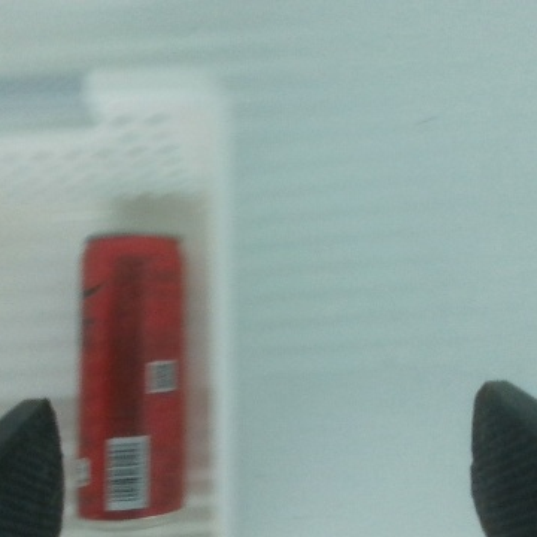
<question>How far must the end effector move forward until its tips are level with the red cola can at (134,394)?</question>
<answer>16.6 cm more.</answer>
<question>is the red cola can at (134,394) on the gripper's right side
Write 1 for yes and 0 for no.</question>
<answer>0</answer>
